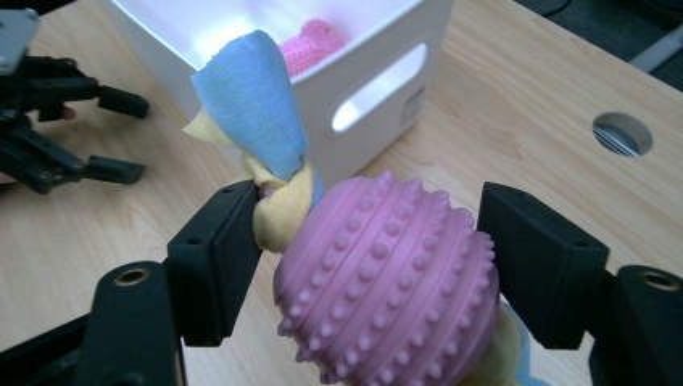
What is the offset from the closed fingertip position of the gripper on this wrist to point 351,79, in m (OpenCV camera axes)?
(-0.003, -0.066, 0.071)

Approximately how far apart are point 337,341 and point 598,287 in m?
0.05

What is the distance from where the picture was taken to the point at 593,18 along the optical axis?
136.4 cm

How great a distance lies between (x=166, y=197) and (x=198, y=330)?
10.23 inches

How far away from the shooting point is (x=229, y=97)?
0.282 feet

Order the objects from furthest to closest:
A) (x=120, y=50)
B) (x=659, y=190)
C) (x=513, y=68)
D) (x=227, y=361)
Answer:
(x=120, y=50), (x=513, y=68), (x=659, y=190), (x=227, y=361)

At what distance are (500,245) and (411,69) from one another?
0.794 ft

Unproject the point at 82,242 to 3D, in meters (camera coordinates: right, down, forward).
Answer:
(-0.210, 0.040, 0.283)

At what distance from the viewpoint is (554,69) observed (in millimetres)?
353

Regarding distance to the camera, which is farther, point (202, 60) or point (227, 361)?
point (202, 60)

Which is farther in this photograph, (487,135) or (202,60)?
(202,60)

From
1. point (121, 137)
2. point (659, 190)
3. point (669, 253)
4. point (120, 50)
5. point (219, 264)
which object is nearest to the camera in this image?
point (219, 264)

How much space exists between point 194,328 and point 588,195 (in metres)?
0.32

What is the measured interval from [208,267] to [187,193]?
257 millimetres

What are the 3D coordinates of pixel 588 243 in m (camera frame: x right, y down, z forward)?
(0.048, 0.010, 0.067)

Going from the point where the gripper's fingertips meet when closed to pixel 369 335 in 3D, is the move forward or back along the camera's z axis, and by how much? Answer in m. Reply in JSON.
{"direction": "back", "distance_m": 0.042}

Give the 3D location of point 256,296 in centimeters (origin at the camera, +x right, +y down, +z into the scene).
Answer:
(-6.2, 7.6, 25.6)

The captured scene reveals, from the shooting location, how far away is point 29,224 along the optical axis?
0.959 ft

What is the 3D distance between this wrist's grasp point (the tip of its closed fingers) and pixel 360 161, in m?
0.16

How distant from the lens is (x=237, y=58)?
0.08 meters

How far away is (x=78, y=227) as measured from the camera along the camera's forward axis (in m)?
0.29

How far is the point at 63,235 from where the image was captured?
0.29 m

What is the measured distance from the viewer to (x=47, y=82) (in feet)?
0.92

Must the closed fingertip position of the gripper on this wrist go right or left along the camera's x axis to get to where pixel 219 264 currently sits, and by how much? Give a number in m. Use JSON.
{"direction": "left", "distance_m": 0.033}

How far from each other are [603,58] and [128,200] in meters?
0.48

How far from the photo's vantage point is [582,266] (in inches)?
2.61

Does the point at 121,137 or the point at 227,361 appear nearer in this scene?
the point at 227,361
